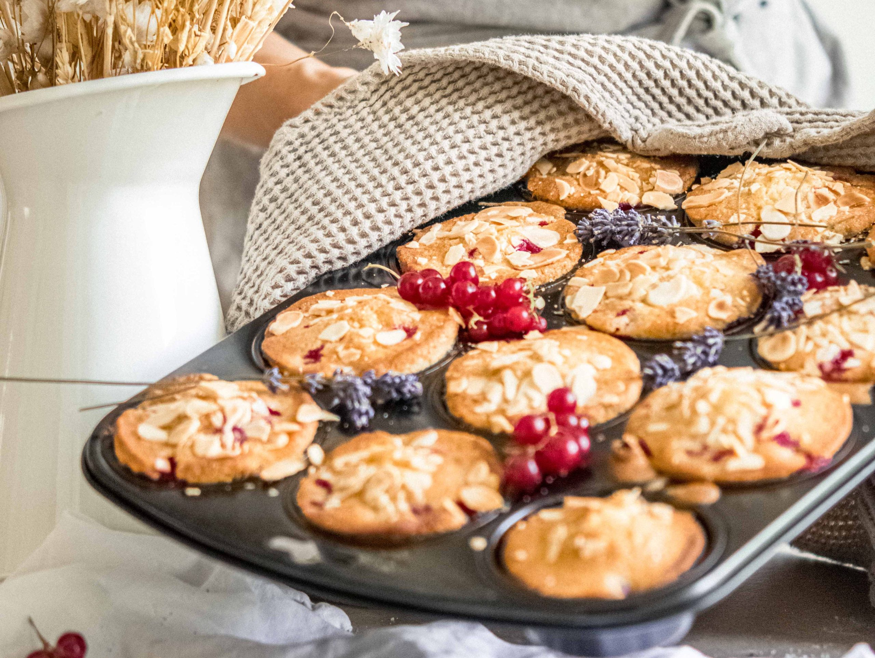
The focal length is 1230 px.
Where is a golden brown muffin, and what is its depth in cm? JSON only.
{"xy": [740, 425], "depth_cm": 40.0}
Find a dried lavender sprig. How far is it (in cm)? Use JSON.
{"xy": [626, 228], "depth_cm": 53.1}
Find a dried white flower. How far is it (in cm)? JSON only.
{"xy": [380, 39], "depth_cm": 48.7}
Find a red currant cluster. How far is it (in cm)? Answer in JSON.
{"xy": [475, 301], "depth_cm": 48.2}
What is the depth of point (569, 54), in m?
0.584
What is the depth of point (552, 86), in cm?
57.2
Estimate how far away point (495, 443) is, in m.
0.423
